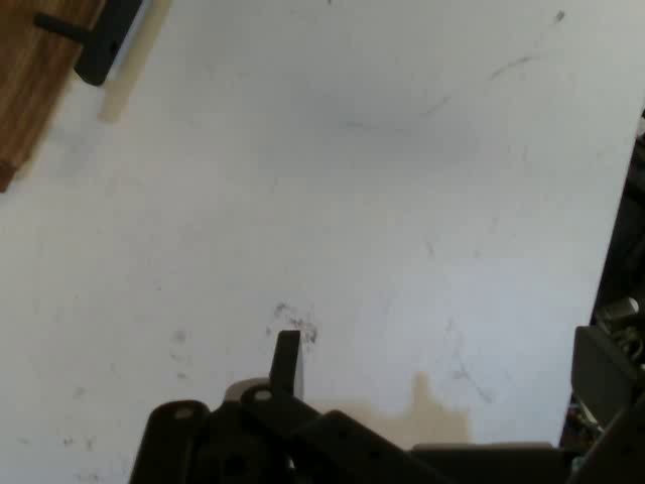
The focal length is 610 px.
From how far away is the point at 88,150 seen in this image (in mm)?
449

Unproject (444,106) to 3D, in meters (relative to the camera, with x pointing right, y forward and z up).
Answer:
(0.085, 0.427, 0.094)

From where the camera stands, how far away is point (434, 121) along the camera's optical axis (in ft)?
1.40

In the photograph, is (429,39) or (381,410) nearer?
(381,410)

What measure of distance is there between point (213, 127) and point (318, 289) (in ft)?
0.47

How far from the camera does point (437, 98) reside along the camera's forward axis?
1.409ft

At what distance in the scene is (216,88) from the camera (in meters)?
0.45

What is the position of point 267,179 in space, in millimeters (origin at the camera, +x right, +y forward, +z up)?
(-39, 429, 43)

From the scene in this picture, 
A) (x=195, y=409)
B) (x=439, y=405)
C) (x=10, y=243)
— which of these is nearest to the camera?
(x=195, y=409)

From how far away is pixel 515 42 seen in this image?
17.02 inches

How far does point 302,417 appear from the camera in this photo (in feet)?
0.39

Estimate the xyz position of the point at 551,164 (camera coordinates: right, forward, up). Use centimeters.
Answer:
(15.3, 41.0, 5.1)

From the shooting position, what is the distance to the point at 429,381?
1.267ft

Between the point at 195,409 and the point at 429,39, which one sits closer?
the point at 195,409

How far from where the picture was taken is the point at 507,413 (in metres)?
0.38

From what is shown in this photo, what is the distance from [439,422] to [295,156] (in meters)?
0.20

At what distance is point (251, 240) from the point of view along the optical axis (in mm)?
420

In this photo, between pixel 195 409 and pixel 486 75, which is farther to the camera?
pixel 486 75

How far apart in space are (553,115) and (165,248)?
0.922 ft

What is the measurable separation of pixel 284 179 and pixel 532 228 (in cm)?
17.0

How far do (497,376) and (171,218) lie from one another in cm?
24.2

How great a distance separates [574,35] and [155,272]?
33.6 cm

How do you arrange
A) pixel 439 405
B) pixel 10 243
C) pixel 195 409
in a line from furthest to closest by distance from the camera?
pixel 10 243 → pixel 439 405 → pixel 195 409
